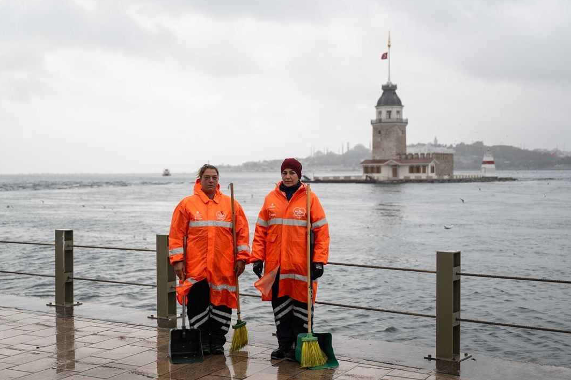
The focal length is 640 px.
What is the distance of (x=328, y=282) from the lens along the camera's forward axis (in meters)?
19.8

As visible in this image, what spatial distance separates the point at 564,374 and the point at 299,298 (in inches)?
92.9

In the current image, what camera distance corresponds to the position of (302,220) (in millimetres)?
5518

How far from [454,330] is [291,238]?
5.66 feet

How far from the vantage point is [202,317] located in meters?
5.94

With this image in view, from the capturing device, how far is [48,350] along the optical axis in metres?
6.03

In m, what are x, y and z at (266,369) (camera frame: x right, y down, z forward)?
(-0.16, 1.53, 5.43)

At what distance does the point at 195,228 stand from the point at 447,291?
2331mm

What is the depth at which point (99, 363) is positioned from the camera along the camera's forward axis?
561 cm

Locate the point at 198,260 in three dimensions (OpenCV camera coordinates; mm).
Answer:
(-785, 638, 5769)

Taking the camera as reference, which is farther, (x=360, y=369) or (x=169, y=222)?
(x=169, y=222)

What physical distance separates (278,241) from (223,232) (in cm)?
56

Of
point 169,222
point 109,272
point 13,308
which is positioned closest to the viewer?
point 13,308

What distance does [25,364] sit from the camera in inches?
219

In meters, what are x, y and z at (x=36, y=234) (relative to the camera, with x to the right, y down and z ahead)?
(-13.10, 2.34, 33.66)

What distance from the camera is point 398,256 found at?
2683cm

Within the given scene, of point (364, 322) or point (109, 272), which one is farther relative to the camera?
point (109, 272)

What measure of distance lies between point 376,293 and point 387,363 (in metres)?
13.0

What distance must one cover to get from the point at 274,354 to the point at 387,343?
1.33 m

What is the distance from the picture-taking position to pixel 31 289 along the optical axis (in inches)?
716

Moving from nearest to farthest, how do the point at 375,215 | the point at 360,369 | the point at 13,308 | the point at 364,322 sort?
the point at 360,369 → the point at 13,308 → the point at 364,322 → the point at 375,215

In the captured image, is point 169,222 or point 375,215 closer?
point 169,222

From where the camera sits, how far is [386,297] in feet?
58.4
